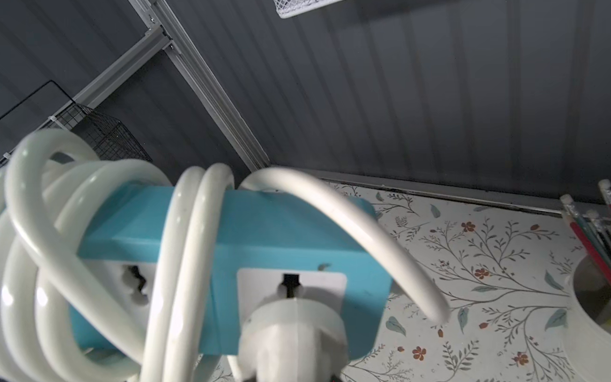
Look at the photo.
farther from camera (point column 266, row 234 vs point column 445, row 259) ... point column 445, row 259
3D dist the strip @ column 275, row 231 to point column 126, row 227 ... 4.4 cm
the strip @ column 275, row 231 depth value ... 9.6 cm
